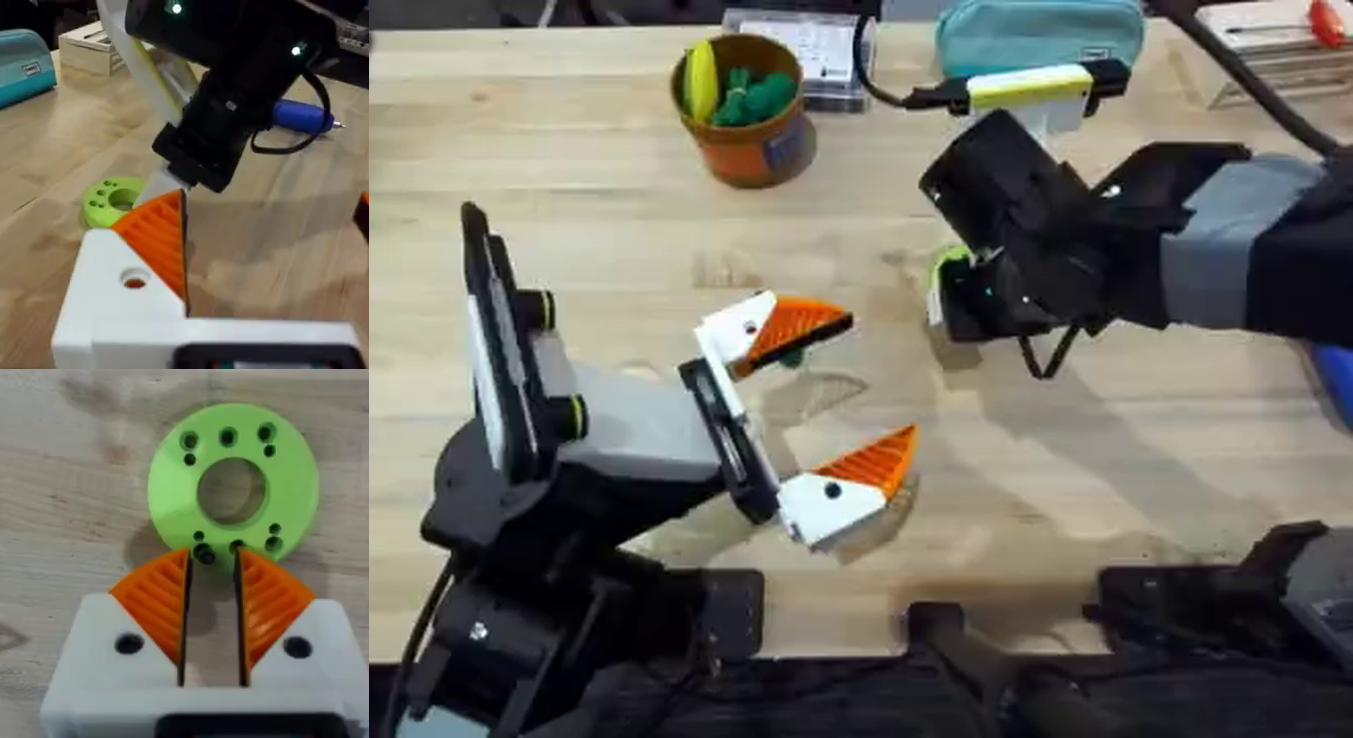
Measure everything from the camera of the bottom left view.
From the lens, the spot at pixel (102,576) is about 22.7 cm away.
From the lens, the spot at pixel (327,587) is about 22.1 cm away.
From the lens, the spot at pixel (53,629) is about 23.8 cm away.
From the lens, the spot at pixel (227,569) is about 19.7 cm away.
